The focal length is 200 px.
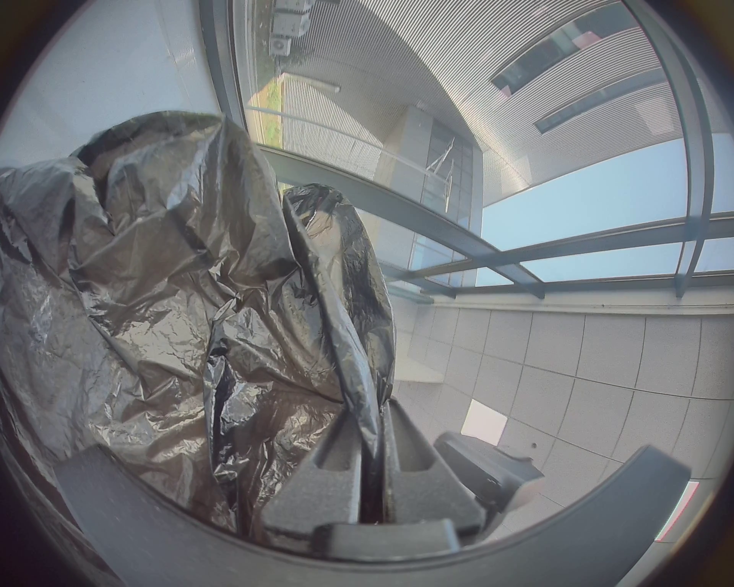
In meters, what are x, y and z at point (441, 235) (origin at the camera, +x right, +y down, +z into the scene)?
(0.501, -0.387, 1.256)

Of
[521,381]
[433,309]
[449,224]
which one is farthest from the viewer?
[433,309]

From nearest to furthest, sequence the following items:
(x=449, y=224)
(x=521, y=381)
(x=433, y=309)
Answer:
(x=449, y=224)
(x=521, y=381)
(x=433, y=309)

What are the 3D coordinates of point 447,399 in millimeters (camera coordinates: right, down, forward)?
(1262, 1661, 2759)

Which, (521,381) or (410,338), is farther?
(410,338)

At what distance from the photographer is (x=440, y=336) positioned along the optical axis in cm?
336.2

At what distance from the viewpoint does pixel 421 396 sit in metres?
3.291

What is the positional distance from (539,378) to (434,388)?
1782 mm

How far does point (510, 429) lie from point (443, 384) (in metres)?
1.326

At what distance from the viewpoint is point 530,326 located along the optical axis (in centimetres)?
190.9

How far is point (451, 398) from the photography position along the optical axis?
2.699 m

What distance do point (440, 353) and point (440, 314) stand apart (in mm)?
710

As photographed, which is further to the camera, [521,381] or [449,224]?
[521,381]

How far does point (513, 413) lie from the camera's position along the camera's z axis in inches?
68.46

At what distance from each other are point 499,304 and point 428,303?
1.625 m

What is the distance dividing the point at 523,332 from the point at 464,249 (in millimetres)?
1545

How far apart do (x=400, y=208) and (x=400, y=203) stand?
0.097 feet

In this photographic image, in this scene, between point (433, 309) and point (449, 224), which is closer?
point (449, 224)

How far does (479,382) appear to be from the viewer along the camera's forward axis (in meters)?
2.364

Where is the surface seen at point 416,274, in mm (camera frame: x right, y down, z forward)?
(719, -271, 2803)

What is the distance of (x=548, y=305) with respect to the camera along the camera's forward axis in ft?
5.587

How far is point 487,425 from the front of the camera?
6.494ft

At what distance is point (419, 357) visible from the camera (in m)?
3.688
